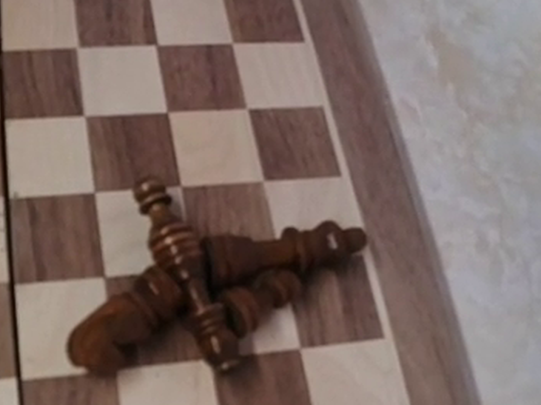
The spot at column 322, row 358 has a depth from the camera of 25.1 cm.
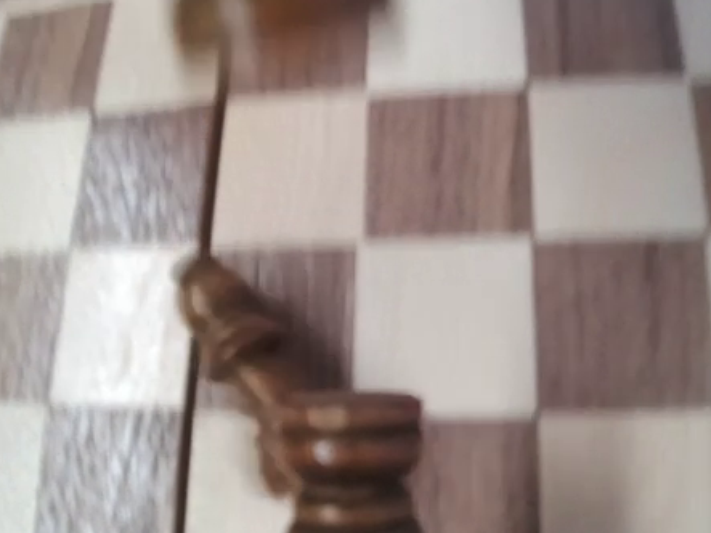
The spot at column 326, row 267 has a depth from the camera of 14.3 cm.
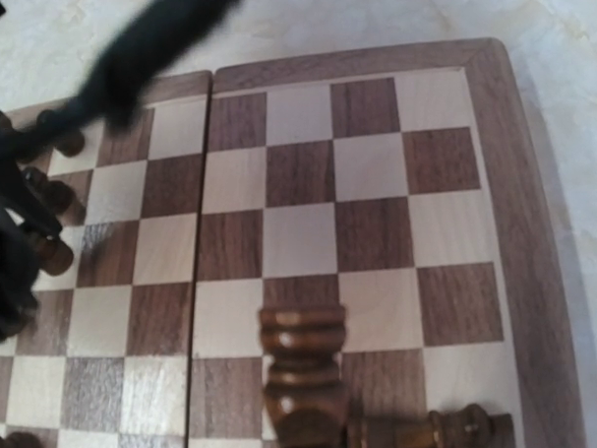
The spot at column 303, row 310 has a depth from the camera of 8.6 cm.
